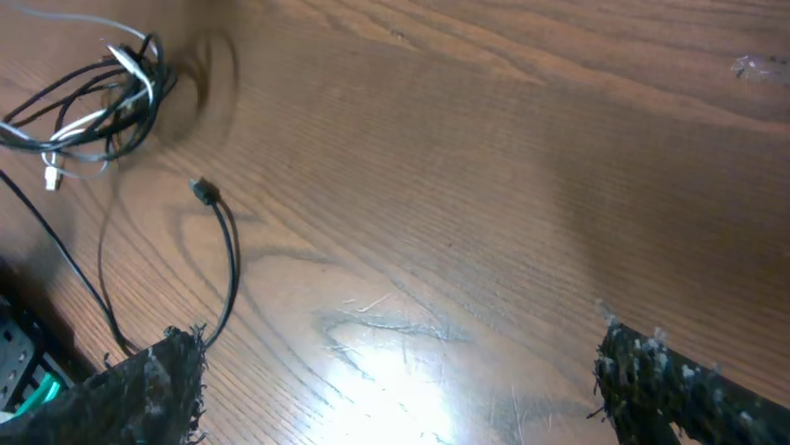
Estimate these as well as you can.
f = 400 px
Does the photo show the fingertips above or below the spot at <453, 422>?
above
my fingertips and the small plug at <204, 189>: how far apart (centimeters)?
33.1
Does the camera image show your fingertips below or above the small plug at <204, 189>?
below
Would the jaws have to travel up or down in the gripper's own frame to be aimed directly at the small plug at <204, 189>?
down
